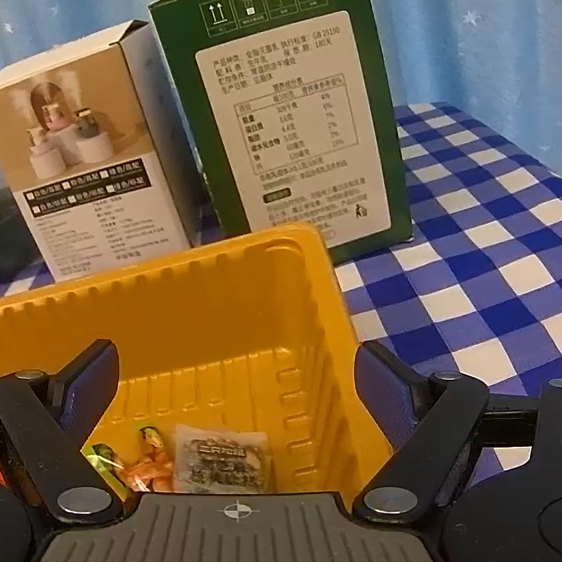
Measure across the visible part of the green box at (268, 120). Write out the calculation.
Real span ≈ 12.3 cm
Edges: (194, 139), (389, 91)
Apparent span = √((389 − 194)² + (139 − 91)²) = 201 px
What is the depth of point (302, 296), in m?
0.26
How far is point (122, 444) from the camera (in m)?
0.27
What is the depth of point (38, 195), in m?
0.41
